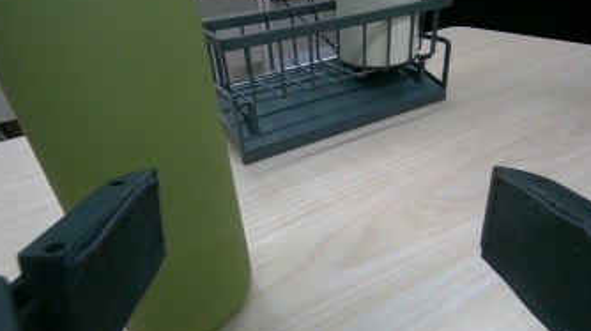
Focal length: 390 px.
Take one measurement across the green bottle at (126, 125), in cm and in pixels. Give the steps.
Physical span ≈ 6.4 cm
Endpoints: (38, 155), (214, 96)
Apparent span = √((214 - 38)² + (155 - 96)²) = 186 px
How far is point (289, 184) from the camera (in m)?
0.29
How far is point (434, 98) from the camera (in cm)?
39.5
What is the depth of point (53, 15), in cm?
10.7
